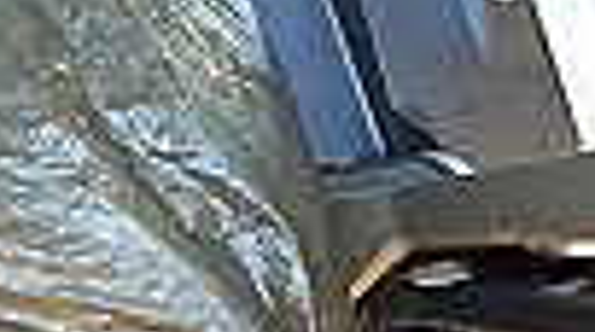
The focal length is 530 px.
Find out if point x=405, y=230 is farther than 5 in from the camera
Yes
If I drew a straight line from point x=172, y=183 to point x=551, y=55, how long would it be? Roughly is fine.
Between point x=172, y=183 and point x=551, y=55, the distance is 23 in.
Distance of point x=533, y=119 from camera < 17 in?
No
Which is closer: point x=236, y=230, point x=551, y=55?
Comparing how far point x=236, y=230 and point x=551, y=55 are from the camera, the nearer is point x=236, y=230.
Between point x=399, y=119 and point x=224, y=218, which is at greater depth?
Of the pair point x=399, y=119 and point x=224, y=218, the one farther out is point x=399, y=119.
Distance of point x=533, y=119 relative to point x=224, y=218? Roughly is fine.
The vector from point x=224, y=218 to point x=533, y=119 has a length of 21 in.
camera to point x=172, y=183 distance pls
Roughly is fine.
From the look of it, point x=172, y=183 is 5 in from the camera.
